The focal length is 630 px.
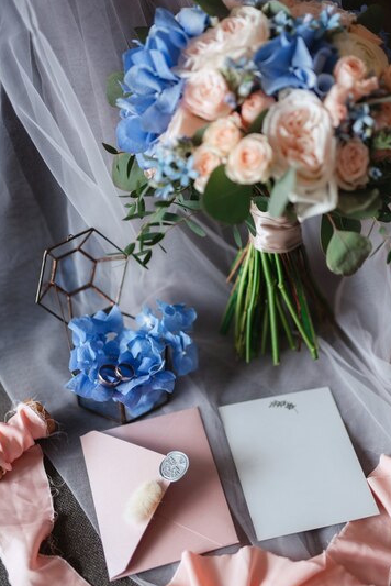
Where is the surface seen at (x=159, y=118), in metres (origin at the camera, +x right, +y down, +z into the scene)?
(-0.04, -0.20, 0.72)

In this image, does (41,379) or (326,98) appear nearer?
(326,98)

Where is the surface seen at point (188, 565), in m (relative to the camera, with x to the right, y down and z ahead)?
(-0.01, 0.35, 0.81)

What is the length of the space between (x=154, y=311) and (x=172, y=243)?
13 cm

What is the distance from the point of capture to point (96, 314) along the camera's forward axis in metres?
0.98

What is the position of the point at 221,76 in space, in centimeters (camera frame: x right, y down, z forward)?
(3, -23, 67)

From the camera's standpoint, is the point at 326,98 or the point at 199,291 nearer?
the point at 326,98

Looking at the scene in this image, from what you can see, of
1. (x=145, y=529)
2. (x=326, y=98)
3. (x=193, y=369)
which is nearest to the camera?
(x=326, y=98)

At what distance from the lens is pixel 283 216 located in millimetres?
829

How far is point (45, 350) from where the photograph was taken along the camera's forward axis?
1.08 metres

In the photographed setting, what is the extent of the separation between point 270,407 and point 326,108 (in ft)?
1.67

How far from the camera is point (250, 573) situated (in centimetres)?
79

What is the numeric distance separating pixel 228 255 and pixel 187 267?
0.30ft

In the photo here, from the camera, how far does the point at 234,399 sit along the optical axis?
3.38 ft

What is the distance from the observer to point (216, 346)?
1107 millimetres

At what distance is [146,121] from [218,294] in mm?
457

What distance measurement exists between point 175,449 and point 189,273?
31 centimetres

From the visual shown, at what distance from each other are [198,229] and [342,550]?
0.47m

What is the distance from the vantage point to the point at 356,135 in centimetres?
68

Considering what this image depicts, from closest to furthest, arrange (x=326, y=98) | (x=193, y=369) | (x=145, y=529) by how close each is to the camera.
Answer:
(x=326, y=98)
(x=145, y=529)
(x=193, y=369)

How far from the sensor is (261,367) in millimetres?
1072

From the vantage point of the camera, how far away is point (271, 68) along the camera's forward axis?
67 centimetres
